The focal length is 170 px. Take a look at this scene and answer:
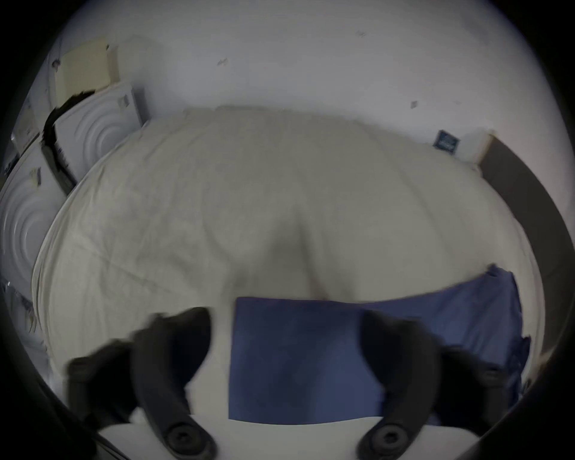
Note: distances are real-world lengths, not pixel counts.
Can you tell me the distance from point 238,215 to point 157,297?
14.6cm

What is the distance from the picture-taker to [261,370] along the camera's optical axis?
0.386 ft

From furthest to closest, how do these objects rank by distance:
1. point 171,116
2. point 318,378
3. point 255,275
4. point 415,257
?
point 171,116 → point 415,257 → point 255,275 → point 318,378

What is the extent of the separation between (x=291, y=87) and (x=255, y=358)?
0.951 m

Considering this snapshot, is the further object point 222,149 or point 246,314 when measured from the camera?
point 222,149

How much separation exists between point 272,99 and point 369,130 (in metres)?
0.509

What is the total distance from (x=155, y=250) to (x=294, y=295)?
0.612 ft

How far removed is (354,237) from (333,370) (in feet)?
0.520

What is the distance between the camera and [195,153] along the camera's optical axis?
0.319 m

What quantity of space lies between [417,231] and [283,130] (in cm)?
39.1

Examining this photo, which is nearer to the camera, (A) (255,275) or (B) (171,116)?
(A) (255,275)

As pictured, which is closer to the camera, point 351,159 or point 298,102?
point 351,159

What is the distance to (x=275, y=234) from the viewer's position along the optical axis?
208 millimetres

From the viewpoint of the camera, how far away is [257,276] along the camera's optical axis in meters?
0.175

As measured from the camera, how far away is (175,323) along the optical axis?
6.3 cm

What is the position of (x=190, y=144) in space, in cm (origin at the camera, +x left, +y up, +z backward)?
(24.8, 22.0, -35.1)

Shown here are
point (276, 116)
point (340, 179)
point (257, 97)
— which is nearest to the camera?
point (340, 179)

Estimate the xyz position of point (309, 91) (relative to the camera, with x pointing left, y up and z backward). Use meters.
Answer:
(-0.106, 0.667, -0.637)

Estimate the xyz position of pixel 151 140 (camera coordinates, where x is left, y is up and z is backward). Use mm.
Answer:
(447, 298, -391)

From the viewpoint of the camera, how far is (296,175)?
279 millimetres

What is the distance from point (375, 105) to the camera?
62.0 centimetres

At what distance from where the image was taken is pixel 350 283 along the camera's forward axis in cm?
17.5

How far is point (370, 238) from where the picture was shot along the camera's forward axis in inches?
8.36
